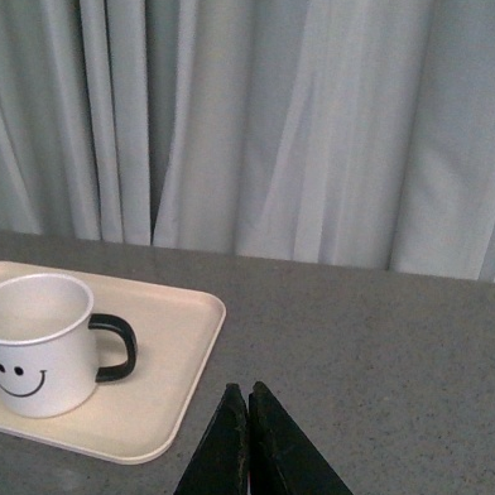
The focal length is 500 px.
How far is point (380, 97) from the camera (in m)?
0.504
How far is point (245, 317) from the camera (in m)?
0.525
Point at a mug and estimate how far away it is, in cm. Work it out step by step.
Pixel: (33, 322)
Endpoints: (30, 275), (81, 403)
Size in pixels = sqrt((81 - 30)**2 + (403 - 275)**2) = 138 px
Physical size ~ 11.7 cm
Depth = focal length * physical size / size in pixels = 500 * 11.7 / 138 = 42.4 cm
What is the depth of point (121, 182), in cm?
61.0
